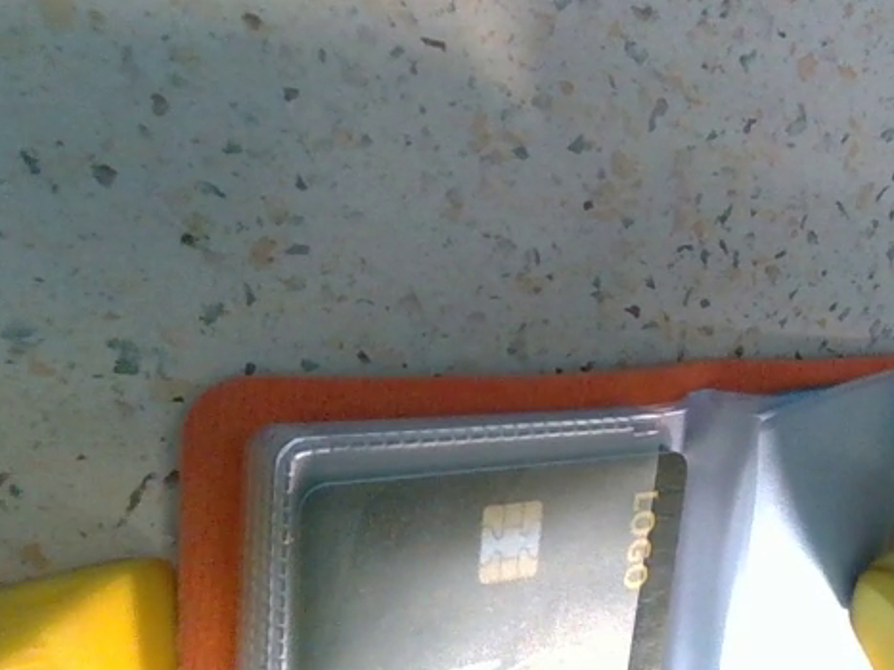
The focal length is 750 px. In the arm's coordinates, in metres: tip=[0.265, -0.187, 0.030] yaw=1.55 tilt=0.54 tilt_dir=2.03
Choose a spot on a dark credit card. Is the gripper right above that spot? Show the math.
Dark credit card: at (483, 611)
Where the gripper would land: (516, 569)
Gap right in the picture ~ -0.005 m
Gap up in the picture ~ -0.005 m
Picture right, in the arm's axes = (cos(yaw), sin(yaw)) = (cos(1.55), sin(1.55)) = (0.021, 1.000)
Picture up, in the arm's axes = (-sin(yaw), cos(yaw)) = (-1.000, 0.021)
Move = gap right * picture right + gap up * picture up = -0.005 * (0.021, 1.000) + (-0.005) * (-1.000, 0.021) = (0.005, -0.005) m
New position = tip + move = (0.265, -0.187) + (0.005, -0.005) = (0.270, -0.192) m
Length of the move = sqrt(0.005**2 + (-0.005)**2) = 0.007 m
Lined up (within 0.02 m)? 0.007 < 0.02, so yes
